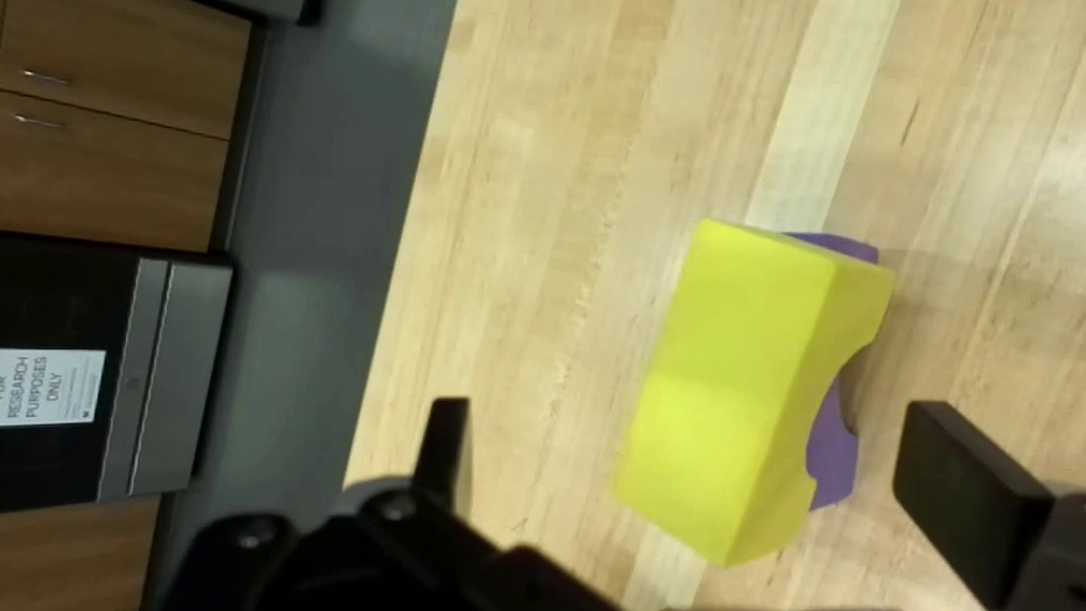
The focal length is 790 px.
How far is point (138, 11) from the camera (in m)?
2.055
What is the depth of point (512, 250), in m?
0.345
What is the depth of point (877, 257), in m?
0.238
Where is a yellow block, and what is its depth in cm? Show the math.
Pixel: (778, 304)
Edges: (694, 549), (800, 241)
Size in pixels = sqrt((800 - 694)**2 + (549 - 241)**2) = 326 px
Real size ~ 7.8 cm
Depth = focal length * real size / size in pixels = 790 * 7.8 / 326 = 18.9 cm
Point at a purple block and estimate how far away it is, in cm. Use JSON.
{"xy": [830, 463], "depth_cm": 21.9}
